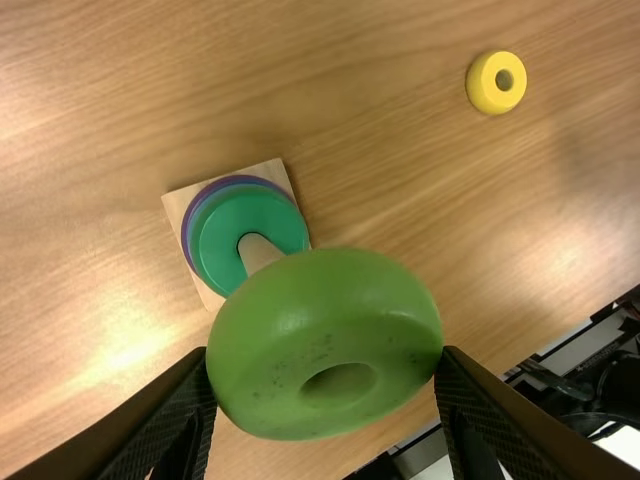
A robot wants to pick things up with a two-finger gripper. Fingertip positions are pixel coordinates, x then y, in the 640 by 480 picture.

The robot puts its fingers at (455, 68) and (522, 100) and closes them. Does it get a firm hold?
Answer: Yes

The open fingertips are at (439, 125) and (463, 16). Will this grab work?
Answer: No

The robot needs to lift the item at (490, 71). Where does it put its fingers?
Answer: [[476, 43], [501, 126]]

